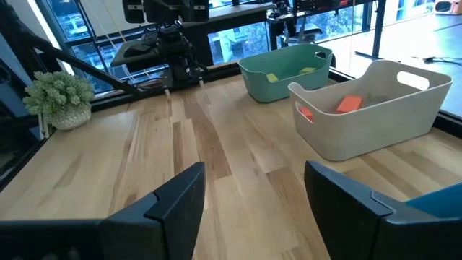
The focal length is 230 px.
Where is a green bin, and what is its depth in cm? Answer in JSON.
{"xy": [283, 61], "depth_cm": 63.3}
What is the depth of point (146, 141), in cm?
49.0
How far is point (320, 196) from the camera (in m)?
0.09
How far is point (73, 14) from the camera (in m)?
3.04
